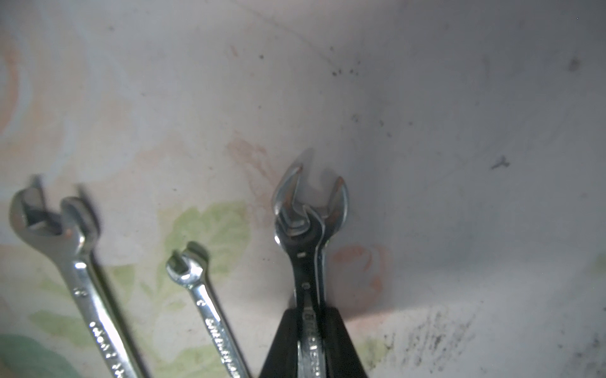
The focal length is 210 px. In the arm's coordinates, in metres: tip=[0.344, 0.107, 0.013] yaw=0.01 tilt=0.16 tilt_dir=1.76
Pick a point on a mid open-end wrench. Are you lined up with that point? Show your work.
Mid open-end wrench: at (64, 234)
Going straight down, the gripper lands at: (306, 315)
Error right in the image ~ -0.092 m
Error up in the image ~ 0.039 m
Image right, in the arm's axes = (cos(yaw), sin(yaw)) = (cos(0.01), sin(0.01)) = (1.000, 0.010)
Image up, in the arm's axes = (-sin(yaw), cos(yaw)) = (-0.010, 1.000)
Move = error right * image right + error up * image up = -0.092 * (1.000, 0.010) + 0.039 * (-0.010, 1.000) = (-0.092, 0.038) m
Target = tip + move = (0.344, 0.107) + (-0.092, 0.038) = (0.252, 0.145) m
Distance to move = sqrt((-0.092)**2 + 0.038**2) = 0.100 m
Lined up (within 0.02 m)? 0.100 >= 0.02, so no
